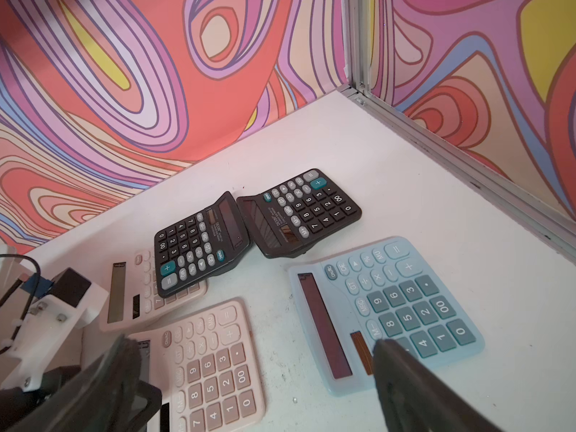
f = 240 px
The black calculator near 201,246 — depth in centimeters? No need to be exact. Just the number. 35
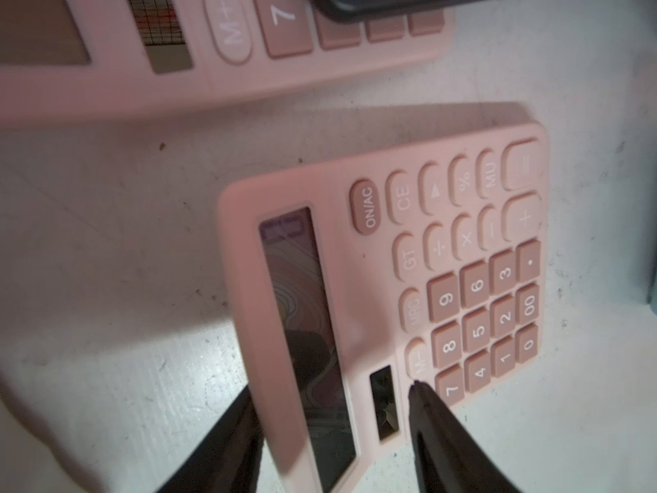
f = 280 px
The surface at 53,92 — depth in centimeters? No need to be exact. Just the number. 7
